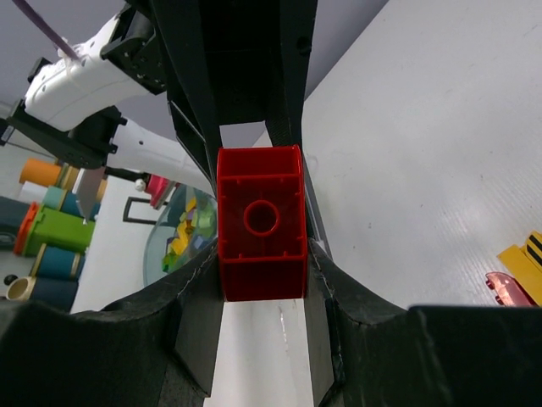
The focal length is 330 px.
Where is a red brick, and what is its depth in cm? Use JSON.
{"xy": [262, 191], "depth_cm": 12.2}
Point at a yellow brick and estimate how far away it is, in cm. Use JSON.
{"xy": [528, 252], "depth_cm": 28.8}
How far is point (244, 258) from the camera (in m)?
0.121
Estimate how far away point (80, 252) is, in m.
2.363
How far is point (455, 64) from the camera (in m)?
0.454
